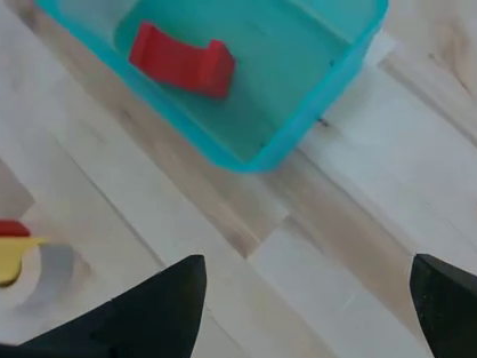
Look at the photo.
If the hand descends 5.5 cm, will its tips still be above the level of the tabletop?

Yes

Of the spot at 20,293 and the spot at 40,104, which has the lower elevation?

The spot at 40,104

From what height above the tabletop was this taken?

24.4 cm

